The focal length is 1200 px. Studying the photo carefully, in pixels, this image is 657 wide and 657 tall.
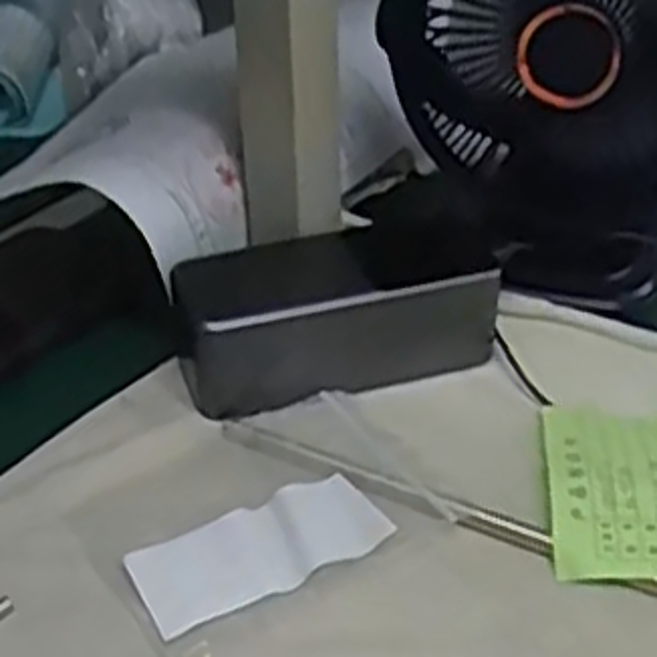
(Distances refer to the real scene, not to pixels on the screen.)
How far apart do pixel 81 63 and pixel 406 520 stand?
40.8 centimetres

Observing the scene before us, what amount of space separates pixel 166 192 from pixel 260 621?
0.21m

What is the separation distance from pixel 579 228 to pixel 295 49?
0.494ft

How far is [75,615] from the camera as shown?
0.41 meters

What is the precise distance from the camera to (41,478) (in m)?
0.46

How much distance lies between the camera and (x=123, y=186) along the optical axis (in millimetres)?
528

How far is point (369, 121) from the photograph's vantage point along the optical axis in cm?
58.1

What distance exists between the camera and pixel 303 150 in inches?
20.38

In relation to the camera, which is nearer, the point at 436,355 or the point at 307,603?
the point at 307,603

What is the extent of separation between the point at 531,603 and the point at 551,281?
0.625ft

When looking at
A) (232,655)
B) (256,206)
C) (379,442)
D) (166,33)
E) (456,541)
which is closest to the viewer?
(232,655)

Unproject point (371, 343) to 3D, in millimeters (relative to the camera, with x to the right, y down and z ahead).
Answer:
(18, 7, 507)

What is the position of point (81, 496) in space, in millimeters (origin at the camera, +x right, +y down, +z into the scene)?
(-95, 65, 455)

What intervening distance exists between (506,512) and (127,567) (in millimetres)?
140

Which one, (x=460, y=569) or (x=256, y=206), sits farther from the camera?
(x=256, y=206)

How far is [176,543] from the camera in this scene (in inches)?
16.97

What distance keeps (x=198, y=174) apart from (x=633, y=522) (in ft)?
0.79

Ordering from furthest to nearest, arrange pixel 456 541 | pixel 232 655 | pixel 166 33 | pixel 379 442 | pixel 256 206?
pixel 166 33 > pixel 256 206 > pixel 379 442 > pixel 456 541 > pixel 232 655

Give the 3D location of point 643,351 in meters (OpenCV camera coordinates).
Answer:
(0.135, 0.011, 0.531)

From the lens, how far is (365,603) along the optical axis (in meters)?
0.41

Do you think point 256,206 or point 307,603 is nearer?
point 307,603

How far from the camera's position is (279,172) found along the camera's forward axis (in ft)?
1.73

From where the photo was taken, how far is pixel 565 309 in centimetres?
55.6
